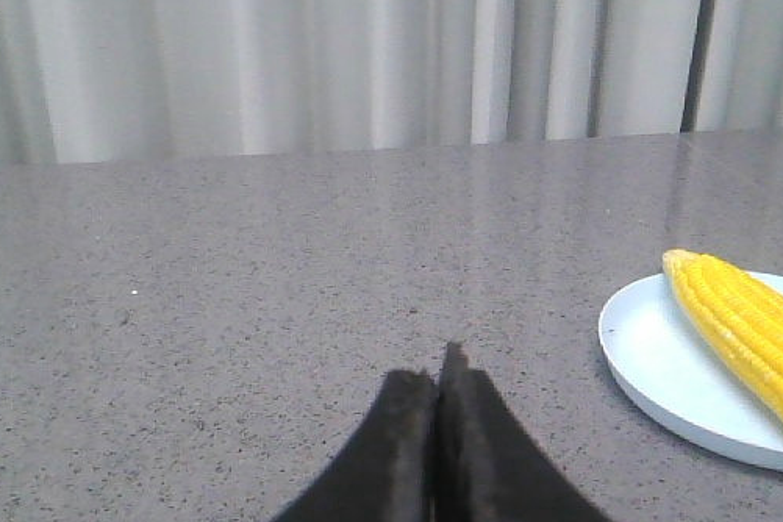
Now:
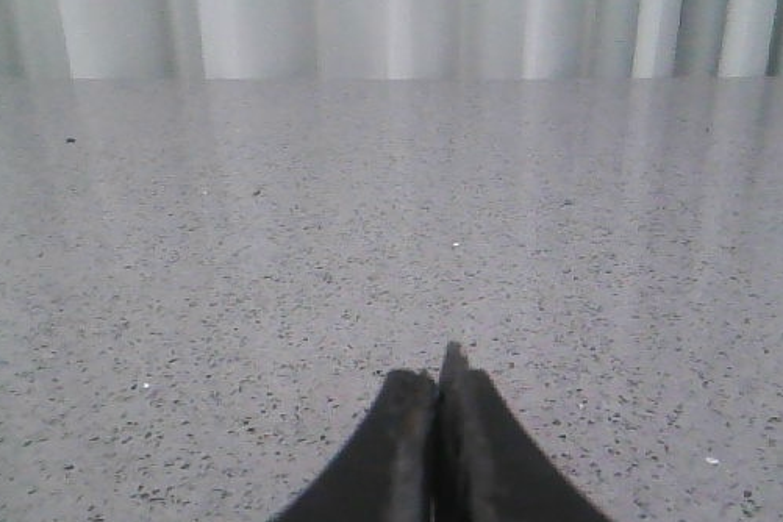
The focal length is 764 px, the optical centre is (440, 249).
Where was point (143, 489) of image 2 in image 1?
out of view
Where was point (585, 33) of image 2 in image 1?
[428, 100]
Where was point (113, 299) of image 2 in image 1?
out of view
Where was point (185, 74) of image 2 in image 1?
[34, 154]
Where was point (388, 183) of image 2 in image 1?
[250, 296]
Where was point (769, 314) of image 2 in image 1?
[569, 428]
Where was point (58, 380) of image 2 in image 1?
out of view
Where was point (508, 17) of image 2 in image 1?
[356, 89]
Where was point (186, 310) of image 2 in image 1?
[70, 477]
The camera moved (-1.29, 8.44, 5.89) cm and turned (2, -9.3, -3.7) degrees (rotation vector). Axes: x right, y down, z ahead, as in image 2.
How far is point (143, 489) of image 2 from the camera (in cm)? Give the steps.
Match in image 1: out of view, so can't triangulate
Depth ≈ 22.4 cm
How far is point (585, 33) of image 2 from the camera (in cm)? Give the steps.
Match in image 1: (428, 100)
Lens distortion: small
With the camera's turn undone = (428, 100) rotated by (-2, 9.3, 3.7) degrees = (561, 130)
Shift in y = 130 - 33 = 97 px
Pixels from centre = 130 - 249 = -119 px
Depth = (focal length * move down - pixels from centre * move ahead) / shift = (764 * 8.44 - (-119) * 5.89) / 97 = (6448.16 - (-700.91)) / 97 = 7149.07 / 97 = 73.7 cm
